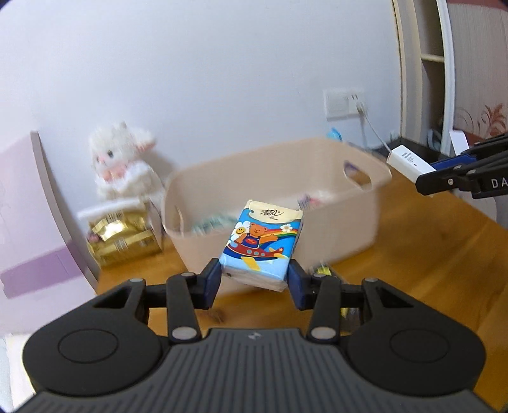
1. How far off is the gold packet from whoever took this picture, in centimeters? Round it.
36 cm
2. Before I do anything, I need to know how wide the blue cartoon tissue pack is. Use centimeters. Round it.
4 cm
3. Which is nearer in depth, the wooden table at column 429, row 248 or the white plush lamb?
the wooden table
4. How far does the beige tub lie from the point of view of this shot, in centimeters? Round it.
27 cm
